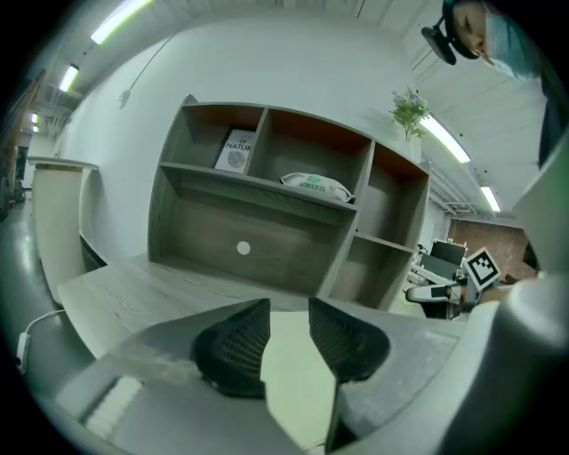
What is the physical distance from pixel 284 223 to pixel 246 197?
0.508 ft

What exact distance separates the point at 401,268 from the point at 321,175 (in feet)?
1.414

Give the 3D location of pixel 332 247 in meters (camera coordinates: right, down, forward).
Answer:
(0.145, 0.058, 0.436)

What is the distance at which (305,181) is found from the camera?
0.333 m

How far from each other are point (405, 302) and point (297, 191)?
2.389ft

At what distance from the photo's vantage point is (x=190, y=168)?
303 mm

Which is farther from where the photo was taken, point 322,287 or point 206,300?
point 322,287

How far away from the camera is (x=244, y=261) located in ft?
1.550

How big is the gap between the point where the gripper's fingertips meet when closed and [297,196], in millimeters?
306

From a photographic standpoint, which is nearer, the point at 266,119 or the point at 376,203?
the point at 266,119

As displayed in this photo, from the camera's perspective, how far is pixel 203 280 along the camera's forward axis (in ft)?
1.234

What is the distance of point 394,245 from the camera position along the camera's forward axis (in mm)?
339

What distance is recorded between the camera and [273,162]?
429 mm

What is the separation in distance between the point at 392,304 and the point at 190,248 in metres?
0.784

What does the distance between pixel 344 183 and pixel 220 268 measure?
0.559 metres

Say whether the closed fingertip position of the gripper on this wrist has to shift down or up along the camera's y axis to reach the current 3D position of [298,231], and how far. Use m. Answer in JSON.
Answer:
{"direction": "up", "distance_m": 0.049}

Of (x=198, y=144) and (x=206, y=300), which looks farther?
(x=198, y=144)

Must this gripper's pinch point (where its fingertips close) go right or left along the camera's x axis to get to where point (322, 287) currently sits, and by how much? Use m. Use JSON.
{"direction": "right", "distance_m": 0.101}

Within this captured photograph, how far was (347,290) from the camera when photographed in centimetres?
49.8

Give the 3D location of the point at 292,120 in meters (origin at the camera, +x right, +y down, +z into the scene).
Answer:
(0.012, -0.317, 0.322)

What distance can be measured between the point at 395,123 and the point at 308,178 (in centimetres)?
55.1

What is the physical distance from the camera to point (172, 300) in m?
0.249

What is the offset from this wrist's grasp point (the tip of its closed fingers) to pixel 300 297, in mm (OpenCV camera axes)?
(35, 187, 340)

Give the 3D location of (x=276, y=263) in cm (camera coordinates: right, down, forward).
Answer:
(-4.3, 12.1, 47.6)

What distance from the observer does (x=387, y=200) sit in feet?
1.470
